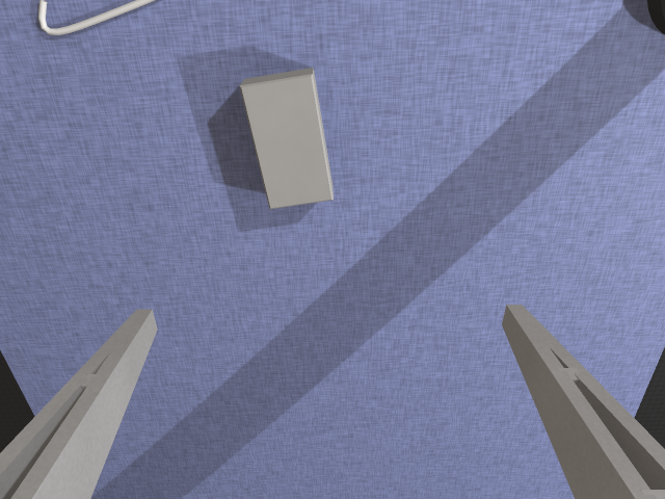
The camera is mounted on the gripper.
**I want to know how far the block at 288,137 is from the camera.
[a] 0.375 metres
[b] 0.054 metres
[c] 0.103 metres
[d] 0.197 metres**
a

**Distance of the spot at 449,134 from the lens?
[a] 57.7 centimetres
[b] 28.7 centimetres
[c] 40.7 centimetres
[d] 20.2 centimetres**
c

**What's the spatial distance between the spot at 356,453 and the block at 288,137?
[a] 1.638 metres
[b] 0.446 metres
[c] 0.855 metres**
b

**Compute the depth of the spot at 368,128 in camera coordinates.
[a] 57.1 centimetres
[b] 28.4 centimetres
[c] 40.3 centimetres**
c

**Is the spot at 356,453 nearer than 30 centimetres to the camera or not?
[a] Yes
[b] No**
b

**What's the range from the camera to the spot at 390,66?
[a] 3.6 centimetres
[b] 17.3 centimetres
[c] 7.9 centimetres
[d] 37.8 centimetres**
d

